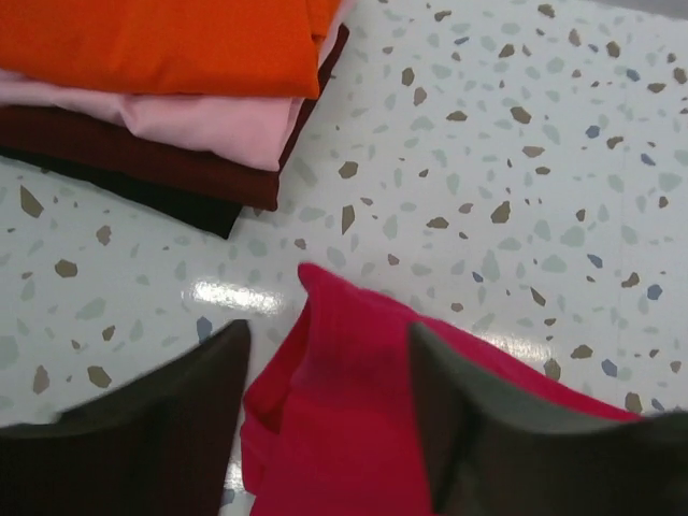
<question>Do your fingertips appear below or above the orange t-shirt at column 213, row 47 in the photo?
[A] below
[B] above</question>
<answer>A</answer>
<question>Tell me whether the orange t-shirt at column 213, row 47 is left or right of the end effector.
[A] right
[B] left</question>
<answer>B</answer>
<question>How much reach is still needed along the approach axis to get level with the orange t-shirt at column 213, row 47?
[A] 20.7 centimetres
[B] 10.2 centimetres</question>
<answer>A</answer>
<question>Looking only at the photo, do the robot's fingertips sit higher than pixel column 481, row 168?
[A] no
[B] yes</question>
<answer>A</answer>
